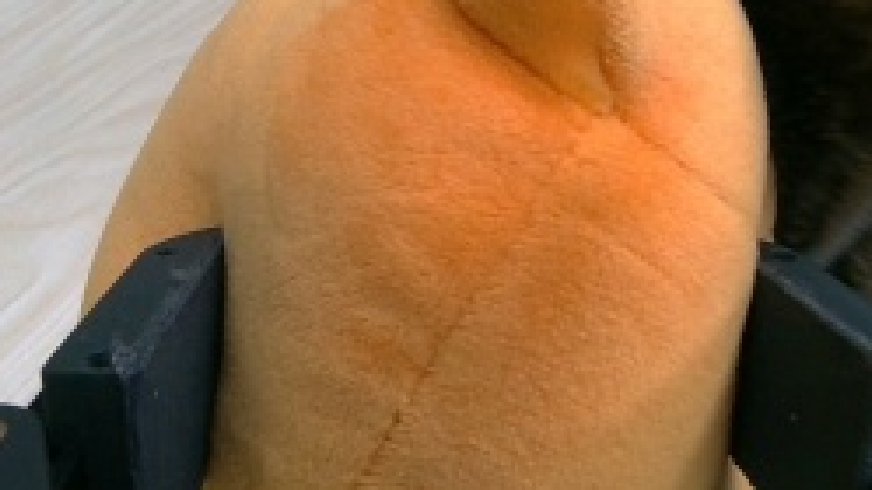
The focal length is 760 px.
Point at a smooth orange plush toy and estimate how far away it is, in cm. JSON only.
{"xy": [460, 131], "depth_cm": 7.6}
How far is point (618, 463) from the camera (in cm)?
7.4
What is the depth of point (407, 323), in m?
0.075
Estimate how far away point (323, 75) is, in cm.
8.2
